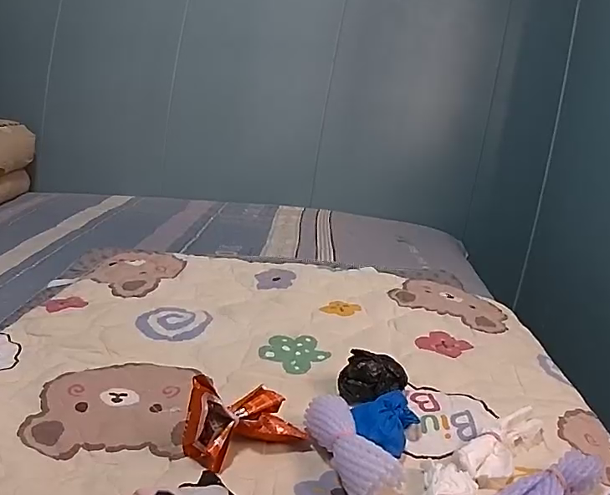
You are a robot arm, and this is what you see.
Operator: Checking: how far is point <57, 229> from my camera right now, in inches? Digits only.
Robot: 55.9
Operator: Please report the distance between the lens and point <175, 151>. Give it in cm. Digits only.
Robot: 196.3
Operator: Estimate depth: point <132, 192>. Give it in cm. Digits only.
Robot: 201.2
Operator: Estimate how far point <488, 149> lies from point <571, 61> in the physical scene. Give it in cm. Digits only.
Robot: 49.8
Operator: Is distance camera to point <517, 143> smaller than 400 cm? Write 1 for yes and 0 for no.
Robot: 1
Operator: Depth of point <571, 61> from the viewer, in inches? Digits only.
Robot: 67.3
